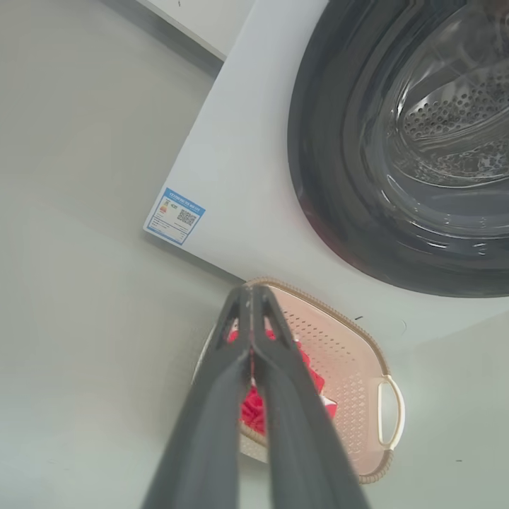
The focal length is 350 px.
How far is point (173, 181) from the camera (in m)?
0.529
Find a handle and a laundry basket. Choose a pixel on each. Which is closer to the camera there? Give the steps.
Handle: at (390, 444), depth ≈ 50.0 cm
Laundry basket: at (340, 347), depth ≈ 63.8 cm
Compare the depths: 50.0 < 63.8
Answer: handle
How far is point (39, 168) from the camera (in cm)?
61.7
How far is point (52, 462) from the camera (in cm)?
41.8
